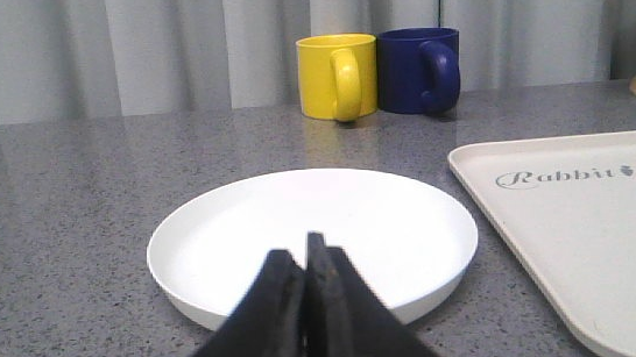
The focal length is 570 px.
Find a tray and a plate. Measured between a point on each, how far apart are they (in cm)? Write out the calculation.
Tray: pixel (579, 205), depth ≈ 36.7 cm
Plate: pixel (409, 238), depth ≈ 34.3 cm
Gap across the image ≈ 11.4 cm
Depth gap = 36.7 − 34.3 = 2.4 cm
Straight-line distance = √(gap across the image² + depth gap²) = √(11.4² + 2.4²) = 11.6 cm
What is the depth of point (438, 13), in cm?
67.3
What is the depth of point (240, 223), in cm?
38.3
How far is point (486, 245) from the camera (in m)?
0.334
